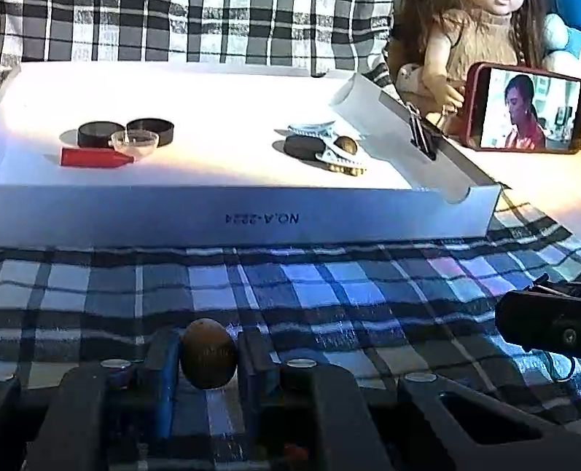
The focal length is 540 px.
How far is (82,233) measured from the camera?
245 millimetres

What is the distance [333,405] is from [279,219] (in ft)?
0.619

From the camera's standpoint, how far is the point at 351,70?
0.489 meters

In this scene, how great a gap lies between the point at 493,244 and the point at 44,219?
0.842ft

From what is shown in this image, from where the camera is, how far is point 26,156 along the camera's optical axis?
322 millimetres

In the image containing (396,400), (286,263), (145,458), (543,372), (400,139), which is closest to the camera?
(396,400)

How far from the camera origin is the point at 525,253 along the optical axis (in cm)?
31.7

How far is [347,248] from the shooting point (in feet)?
0.950

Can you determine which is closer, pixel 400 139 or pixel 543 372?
pixel 543 372

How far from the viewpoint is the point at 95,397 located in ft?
0.272

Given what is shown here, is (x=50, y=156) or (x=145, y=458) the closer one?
(x=145, y=458)

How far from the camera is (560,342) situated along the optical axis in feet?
0.540

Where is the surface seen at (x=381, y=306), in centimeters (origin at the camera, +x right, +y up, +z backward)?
(4.2, -3.2, -24.8)

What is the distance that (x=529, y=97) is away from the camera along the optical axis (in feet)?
1.560

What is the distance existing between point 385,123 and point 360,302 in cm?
22.6

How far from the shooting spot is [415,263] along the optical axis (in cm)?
28.6

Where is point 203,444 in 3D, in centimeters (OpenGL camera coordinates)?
(-2.8, -7.1, -17.2)

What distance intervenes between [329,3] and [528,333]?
1.311ft

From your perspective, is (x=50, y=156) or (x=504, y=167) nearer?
(x=50, y=156)

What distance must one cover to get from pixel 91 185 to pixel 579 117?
0.492m

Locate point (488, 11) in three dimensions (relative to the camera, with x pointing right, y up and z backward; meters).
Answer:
(0.206, 0.221, -0.493)

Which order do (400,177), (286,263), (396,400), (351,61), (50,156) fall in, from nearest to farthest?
(396,400), (286,263), (50,156), (400,177), (351,61)

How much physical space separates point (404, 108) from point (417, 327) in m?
0.228
